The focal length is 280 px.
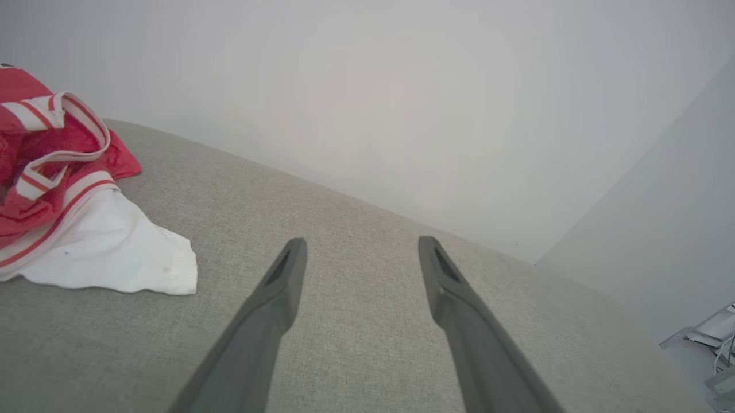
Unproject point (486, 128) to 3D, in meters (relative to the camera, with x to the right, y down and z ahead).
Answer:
(0.240, -0.140, 0.562)

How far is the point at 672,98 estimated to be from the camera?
0.536 metres

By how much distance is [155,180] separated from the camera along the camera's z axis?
298 mm

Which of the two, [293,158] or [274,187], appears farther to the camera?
[293,158]

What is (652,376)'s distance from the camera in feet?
1.163

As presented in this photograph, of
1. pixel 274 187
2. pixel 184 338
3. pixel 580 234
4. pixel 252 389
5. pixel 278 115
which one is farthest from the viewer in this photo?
pixel 580 234

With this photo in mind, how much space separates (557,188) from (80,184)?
2.611ft

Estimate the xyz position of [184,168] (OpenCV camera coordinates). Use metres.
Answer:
(-0.219, -0.037, 0.336)

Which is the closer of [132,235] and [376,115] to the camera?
[132,235]

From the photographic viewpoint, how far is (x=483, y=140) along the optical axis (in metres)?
0.576

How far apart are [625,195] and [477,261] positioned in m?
0.564

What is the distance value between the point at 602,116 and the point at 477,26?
0.329m

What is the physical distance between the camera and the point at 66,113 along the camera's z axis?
0.659 ft

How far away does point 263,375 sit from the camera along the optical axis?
63 millimetres

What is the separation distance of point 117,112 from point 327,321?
591 millimetres

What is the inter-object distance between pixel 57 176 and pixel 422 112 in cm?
50.1

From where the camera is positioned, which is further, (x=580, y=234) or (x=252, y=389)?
(x=580, y=234)

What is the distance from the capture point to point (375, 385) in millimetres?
208

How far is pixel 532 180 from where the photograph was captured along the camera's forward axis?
63.2 cm

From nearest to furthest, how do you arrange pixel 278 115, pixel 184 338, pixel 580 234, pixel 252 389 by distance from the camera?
pixel 252 389, pixel 184 338, pixel 278 115, pixel 580 234

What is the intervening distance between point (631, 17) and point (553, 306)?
51.0 cm

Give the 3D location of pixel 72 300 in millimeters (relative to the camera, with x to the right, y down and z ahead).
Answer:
(-194, 67, 175)

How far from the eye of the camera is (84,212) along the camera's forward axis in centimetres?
20.5
